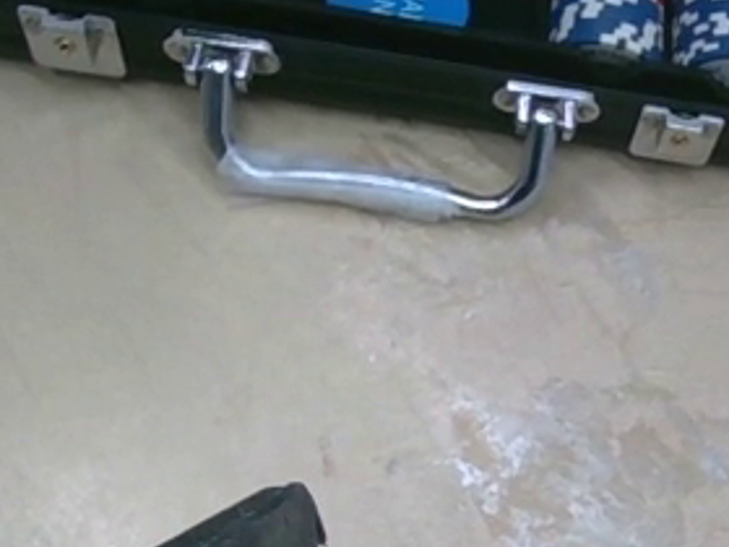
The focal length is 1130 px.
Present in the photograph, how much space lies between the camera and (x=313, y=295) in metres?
0.38

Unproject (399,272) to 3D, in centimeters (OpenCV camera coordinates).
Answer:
(1.3, 0.0, 38.0)

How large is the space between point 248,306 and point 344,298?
29mm

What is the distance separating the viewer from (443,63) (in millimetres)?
378

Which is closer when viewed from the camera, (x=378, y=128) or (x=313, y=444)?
(x=313, y=444)

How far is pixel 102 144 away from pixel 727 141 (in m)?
0.21

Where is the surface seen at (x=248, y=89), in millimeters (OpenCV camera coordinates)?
(-36, -60, 404)

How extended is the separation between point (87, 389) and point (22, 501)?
0.04m

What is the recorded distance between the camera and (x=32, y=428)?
352 mm

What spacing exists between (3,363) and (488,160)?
0.17 meters

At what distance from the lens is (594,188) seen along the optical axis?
39.8cm

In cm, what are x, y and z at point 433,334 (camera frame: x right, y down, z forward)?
(2.3, 2.0, 36.7)

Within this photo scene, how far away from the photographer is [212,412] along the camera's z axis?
1.161 feet

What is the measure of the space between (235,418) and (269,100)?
11.8 centimetres

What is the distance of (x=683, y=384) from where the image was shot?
1.174 ft

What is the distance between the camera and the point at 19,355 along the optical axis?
0.36m

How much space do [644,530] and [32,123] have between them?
23.8 cm

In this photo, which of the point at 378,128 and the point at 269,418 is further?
the point at 378,128

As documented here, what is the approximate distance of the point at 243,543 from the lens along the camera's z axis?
12.5 cm

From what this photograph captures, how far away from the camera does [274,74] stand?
390mm
